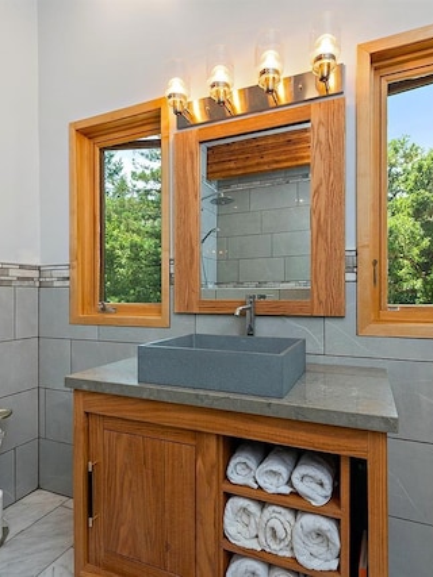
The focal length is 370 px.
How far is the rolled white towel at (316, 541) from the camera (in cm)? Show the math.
Edge pixels: (316, 514), (316, 570)
Actual span ~ 15.5 cm
Apparent span = 570 - 514 = 56 px
Depth = focal length * actual span / apparent span = 370 * 15.5 / 56 = 102.4 cm
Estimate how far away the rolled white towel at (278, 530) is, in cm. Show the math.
Edge pixels: (276, 505), (276, 555)
Actual span ~ 14.5 cm
Apparent span = 555 - 505 = 50 px
Depth = focal length * actual span / apparent span = 370 * 14.5 / 50 = 107.3 cm
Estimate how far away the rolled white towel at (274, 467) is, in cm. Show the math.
Edge pixels: (277, 446), (277, 494)
Actual span ~ 14.0 cm
Apparent span = 494 - 446 = 48 px
Depth = focal length * actual span / apparent span = 370 * 14.0 / 48 = 107.9 cm
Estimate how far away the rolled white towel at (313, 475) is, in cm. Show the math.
Edge pixels: (314, 452), (314, 505)
Actual span ~ 15.1 cm
Apparent span = 505 - 452 = 53 px
Depth = focal length * actual span / apparent span = 370 * 15.1 / 53 = 105.4 cm
